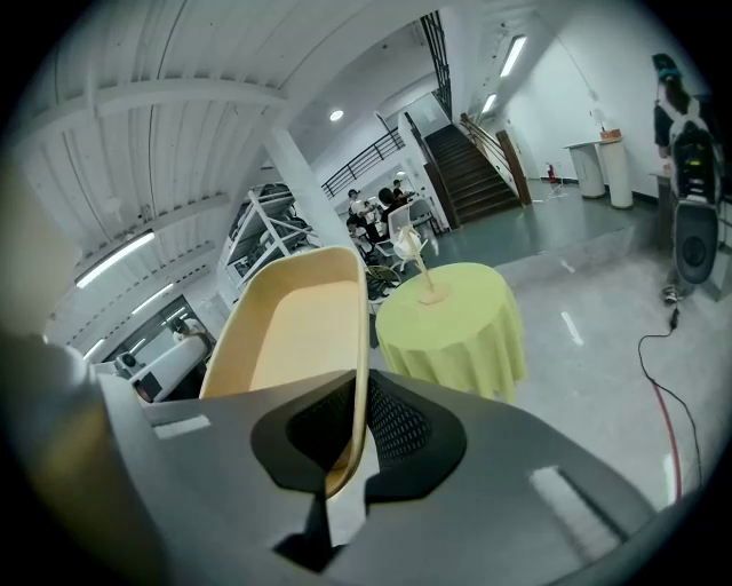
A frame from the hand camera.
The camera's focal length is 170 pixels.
(1) If I'm looking through this camera, how far away is the green table at pixel x=452, y=322? In feet, please.
Solution: 1.8
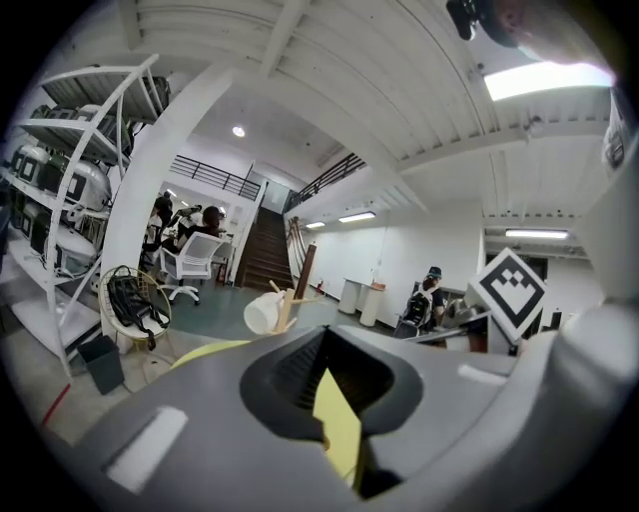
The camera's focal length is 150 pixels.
(2) If I'm looking through this camera, how far away is pixel x=215, y=194? In feet, please.
Solution: 16.9
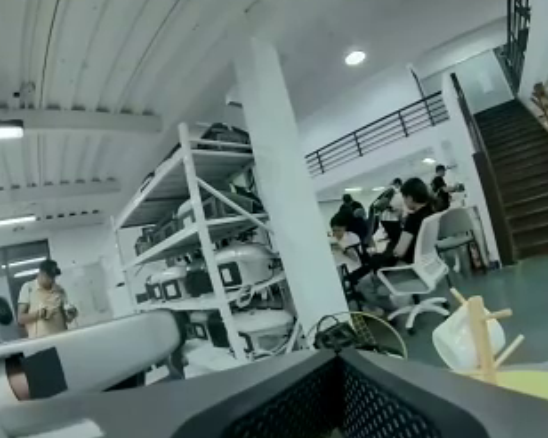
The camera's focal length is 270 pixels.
(3) If I'm looking through this camera, how far away is the peg stand at pixel x=479, y=330? In feet, please.
Solution: 1.0
